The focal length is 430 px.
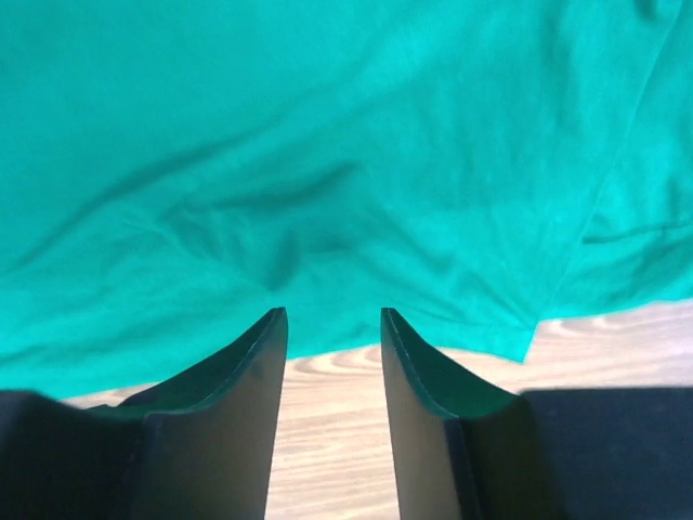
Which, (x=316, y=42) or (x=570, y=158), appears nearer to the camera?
(x=316, y=42)

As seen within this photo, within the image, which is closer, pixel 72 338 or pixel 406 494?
pixel 406 494

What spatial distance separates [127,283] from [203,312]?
0.038 m

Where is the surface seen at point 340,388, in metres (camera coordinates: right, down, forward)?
(-0.005, 0.075, 0.252)

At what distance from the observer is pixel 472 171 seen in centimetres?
18.3

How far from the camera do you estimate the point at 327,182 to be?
0.601ft

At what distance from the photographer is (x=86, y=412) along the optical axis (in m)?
0.041

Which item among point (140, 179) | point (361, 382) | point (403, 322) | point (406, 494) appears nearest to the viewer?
point (406, 494)

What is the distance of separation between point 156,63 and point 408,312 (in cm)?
15.7

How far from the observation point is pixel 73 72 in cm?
15.8

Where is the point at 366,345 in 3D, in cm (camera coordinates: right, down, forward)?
(0.9, 4.5, 23.1)

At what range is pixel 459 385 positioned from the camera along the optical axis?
0.081 metres

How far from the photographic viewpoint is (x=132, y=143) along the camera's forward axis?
6.77 inches

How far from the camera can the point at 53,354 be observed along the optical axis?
0.744 feet

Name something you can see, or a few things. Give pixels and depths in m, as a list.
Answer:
- green t-shirt (324, 130): 0.173 m

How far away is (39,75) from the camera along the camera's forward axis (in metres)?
0.158

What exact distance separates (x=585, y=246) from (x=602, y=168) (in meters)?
0.038

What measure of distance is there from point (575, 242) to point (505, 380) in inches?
3.80
